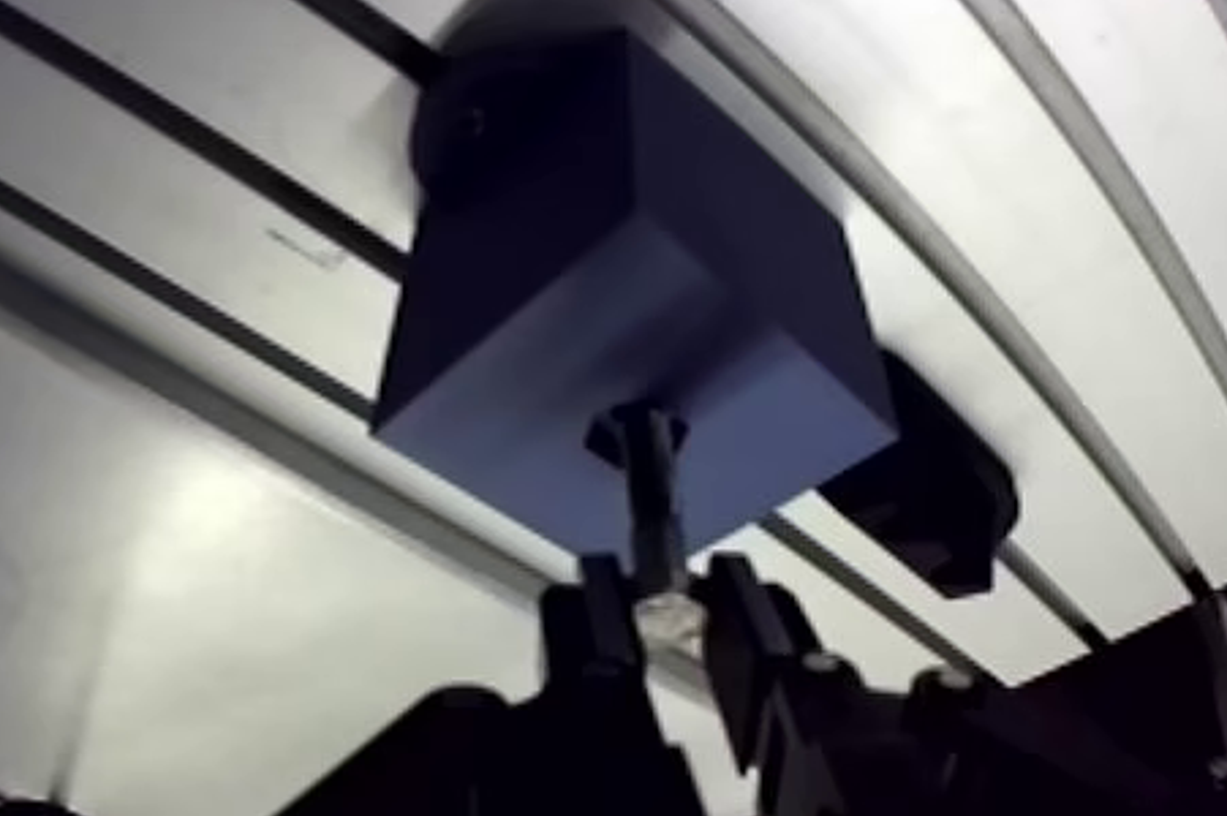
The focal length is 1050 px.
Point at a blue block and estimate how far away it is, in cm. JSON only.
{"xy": [627, 276], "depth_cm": 17.0}
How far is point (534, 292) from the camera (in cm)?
17.7
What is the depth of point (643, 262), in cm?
16.7
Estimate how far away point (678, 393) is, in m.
0.189
